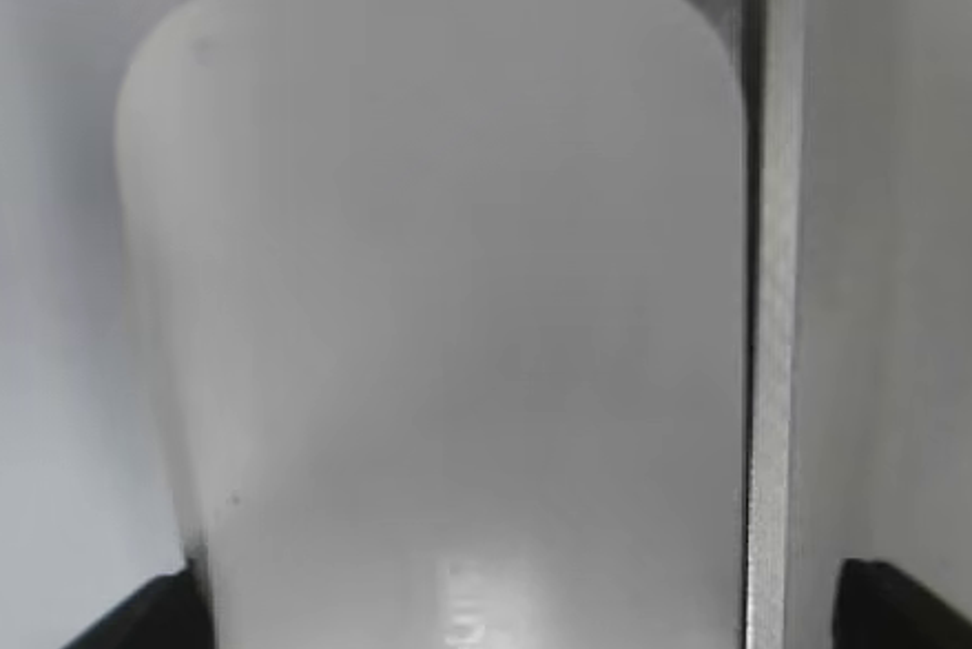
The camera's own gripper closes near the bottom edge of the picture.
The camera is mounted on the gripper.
Operator: What left-right and up-down translation of the end effector aligns it with the white rounded plastic eraser, leaving depth alone? (in millimeters) Reply in plain English.
Robot: Translate 6 millimeters to the left and 21 millimeters up.
Operator: I'd like the distance from the camera to the white rounded plastic eraser. (in millimeters) Reply in plain English.
Robot: 112 millimeters from the camera.
